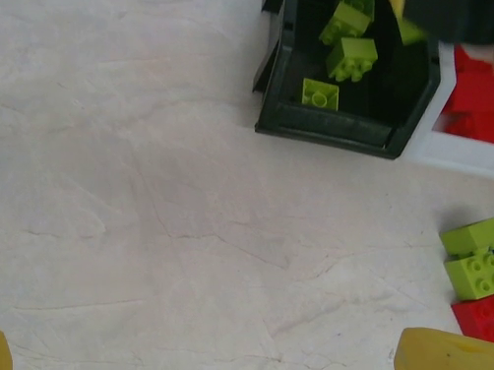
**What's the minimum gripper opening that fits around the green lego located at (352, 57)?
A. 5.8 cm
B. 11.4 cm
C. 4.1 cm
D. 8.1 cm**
C

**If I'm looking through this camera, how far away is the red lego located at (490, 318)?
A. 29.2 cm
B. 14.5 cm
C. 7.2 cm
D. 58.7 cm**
A

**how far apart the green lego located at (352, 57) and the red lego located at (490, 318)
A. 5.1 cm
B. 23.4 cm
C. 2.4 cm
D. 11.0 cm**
B

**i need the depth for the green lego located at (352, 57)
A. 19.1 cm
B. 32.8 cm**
B

